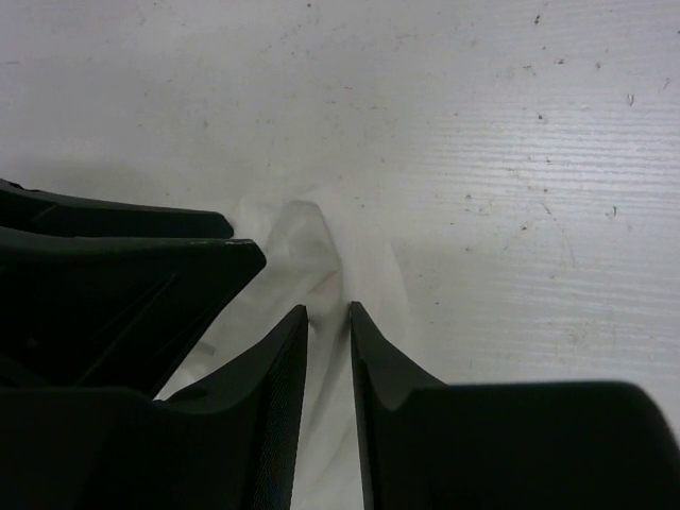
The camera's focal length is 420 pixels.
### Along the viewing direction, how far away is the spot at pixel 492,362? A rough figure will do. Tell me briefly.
19 cm.

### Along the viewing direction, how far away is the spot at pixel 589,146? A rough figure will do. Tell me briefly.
17 cm.

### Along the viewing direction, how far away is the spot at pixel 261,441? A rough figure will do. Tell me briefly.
9 cm.

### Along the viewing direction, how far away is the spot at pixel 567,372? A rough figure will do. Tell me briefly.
18 cm.

